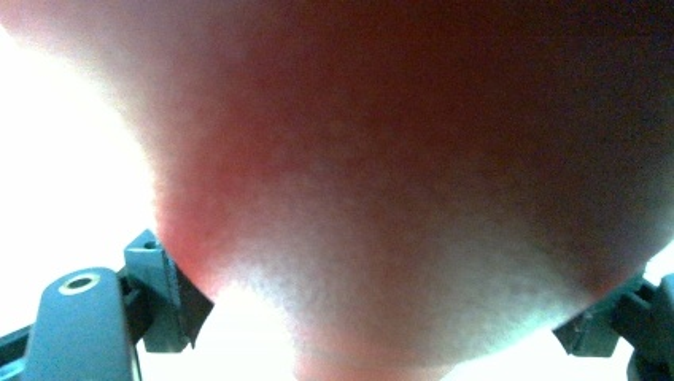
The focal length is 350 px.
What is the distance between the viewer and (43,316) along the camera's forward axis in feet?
0.202

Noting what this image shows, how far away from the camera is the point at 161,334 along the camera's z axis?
81 mm

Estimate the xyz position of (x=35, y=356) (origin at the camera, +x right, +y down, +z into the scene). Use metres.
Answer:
(-0.047, 0.026, 0.054)

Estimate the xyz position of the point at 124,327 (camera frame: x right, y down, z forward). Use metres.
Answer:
(-0.037, 0.024, 0.060)

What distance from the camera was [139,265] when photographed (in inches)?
2.95

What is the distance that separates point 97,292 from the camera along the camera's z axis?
0.068m

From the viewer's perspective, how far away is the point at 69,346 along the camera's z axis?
5.6 cm

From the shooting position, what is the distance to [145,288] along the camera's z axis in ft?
0.252

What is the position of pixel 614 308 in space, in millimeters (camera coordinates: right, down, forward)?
(60, 26, 74)

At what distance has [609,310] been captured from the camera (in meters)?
0.074

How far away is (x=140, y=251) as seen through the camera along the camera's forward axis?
7.4cm

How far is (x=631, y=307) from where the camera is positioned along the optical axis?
7.1cm
